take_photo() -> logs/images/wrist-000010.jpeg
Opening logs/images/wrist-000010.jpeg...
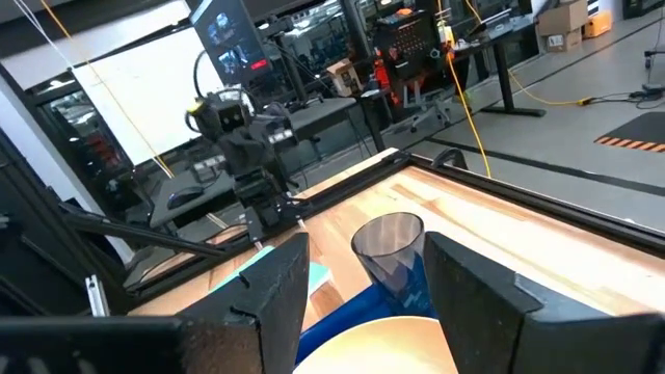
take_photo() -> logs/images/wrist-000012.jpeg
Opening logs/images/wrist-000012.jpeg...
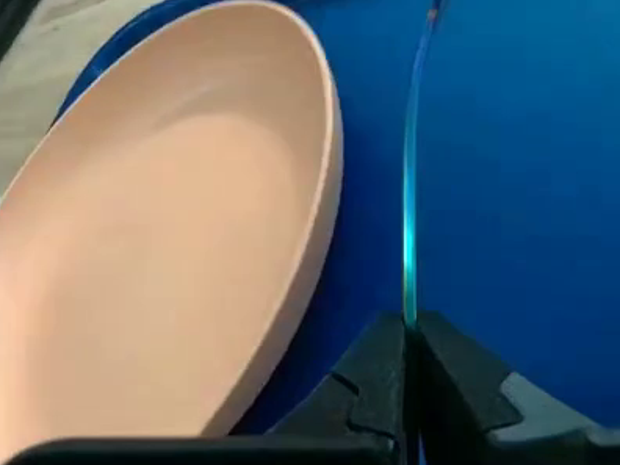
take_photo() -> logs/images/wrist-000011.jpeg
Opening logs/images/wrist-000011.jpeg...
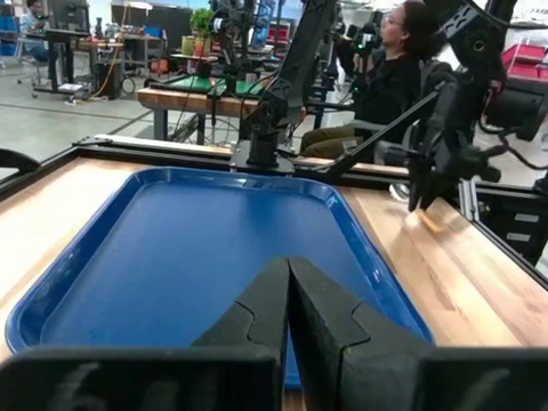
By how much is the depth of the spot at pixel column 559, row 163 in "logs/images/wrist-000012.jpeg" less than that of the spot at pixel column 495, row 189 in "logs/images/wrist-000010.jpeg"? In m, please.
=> 0.44m.
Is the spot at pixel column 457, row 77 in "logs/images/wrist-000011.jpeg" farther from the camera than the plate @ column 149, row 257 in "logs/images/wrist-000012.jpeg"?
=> Yep.
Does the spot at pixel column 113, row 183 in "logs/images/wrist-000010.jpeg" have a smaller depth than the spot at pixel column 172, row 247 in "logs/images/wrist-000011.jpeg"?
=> Nope.
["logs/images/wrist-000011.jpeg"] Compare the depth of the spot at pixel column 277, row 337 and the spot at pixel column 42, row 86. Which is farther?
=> The spot at pixel column 42, row 86.
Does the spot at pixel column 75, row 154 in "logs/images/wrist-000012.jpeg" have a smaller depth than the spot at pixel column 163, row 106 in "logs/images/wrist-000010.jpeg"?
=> Yep.
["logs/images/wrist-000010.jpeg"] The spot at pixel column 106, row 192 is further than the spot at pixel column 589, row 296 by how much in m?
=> 2.71m.
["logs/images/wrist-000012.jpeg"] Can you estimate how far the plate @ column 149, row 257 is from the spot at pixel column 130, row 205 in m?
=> 0.04m.
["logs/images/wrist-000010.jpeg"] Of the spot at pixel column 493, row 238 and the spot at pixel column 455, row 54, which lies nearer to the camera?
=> The spot at pixel column 493, row 238.
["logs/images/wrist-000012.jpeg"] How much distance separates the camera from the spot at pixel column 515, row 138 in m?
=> 0.18m.
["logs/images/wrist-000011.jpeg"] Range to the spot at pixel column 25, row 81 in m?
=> 5.08m.
